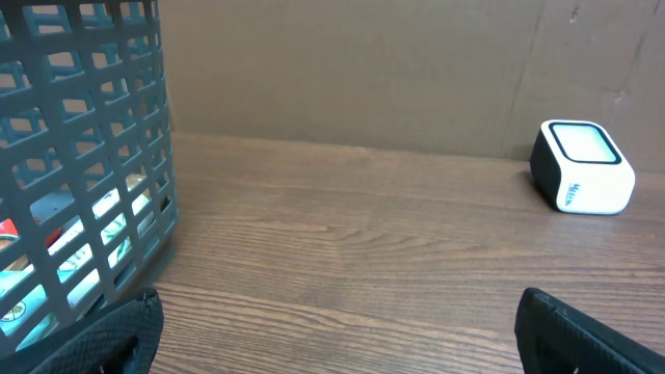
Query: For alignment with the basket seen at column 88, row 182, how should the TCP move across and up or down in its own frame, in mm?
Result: left 163 mm, then down 23 mm
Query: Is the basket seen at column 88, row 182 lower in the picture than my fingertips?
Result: no
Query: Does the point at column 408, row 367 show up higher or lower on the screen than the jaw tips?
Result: lower
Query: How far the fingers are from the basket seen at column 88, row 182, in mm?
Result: roughly 210 mm
